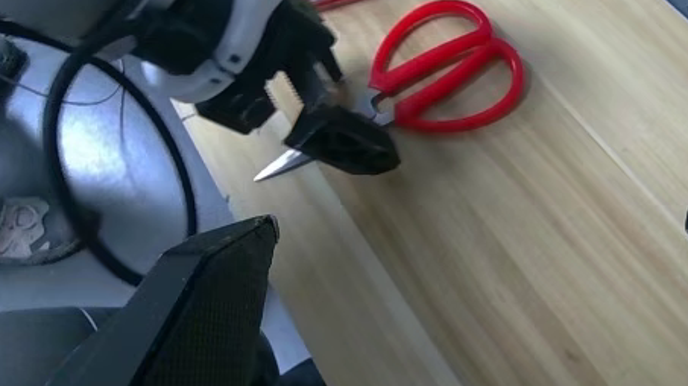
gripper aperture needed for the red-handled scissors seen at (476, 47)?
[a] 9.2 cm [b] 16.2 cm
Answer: a
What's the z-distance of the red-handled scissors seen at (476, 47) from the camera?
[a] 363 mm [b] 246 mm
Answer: a
